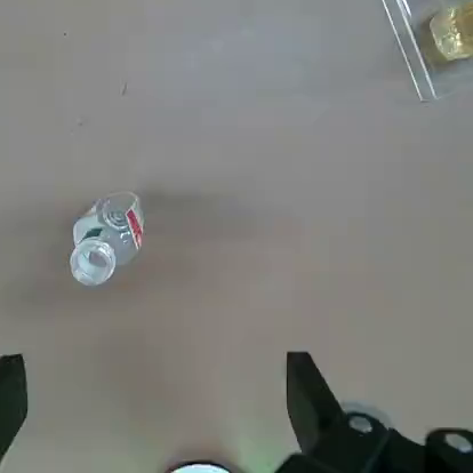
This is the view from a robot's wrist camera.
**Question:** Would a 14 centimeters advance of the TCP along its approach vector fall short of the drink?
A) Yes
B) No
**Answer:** A

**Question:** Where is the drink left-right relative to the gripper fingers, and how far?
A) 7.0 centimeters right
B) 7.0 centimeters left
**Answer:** B

